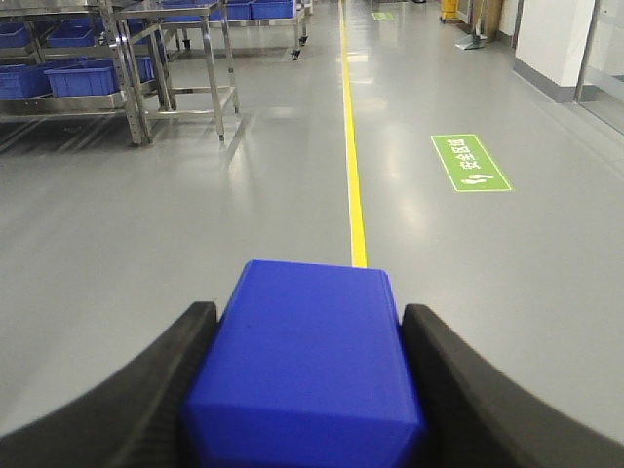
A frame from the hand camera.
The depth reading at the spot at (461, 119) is 10.4 feet.
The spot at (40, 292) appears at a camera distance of 5.7 feet.
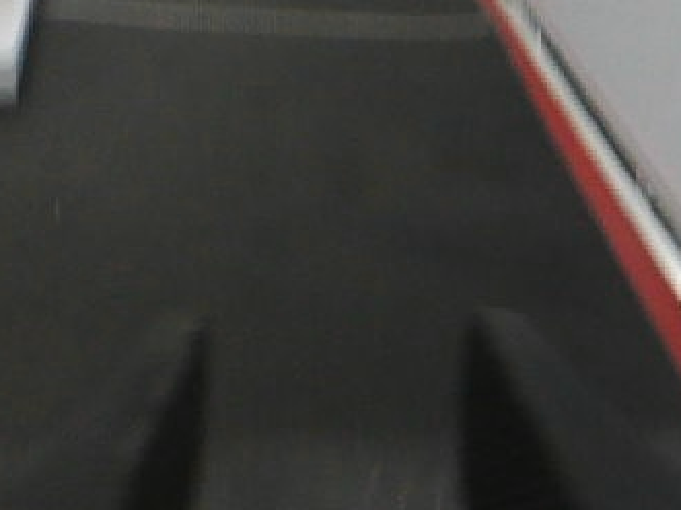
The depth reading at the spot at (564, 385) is 0.3 feet.
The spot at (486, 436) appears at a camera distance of 0.4 feet.
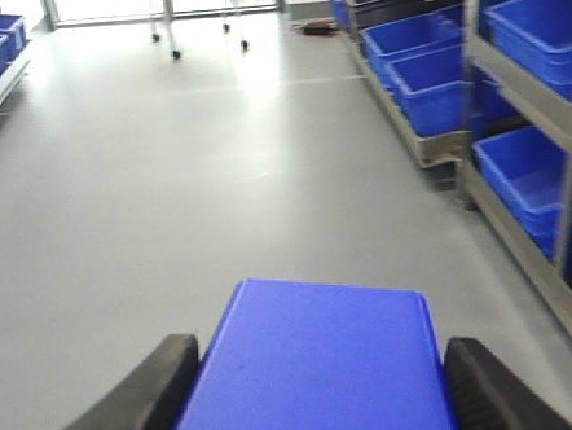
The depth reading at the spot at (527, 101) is 5.0 feet.
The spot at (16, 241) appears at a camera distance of 7.3 feet.
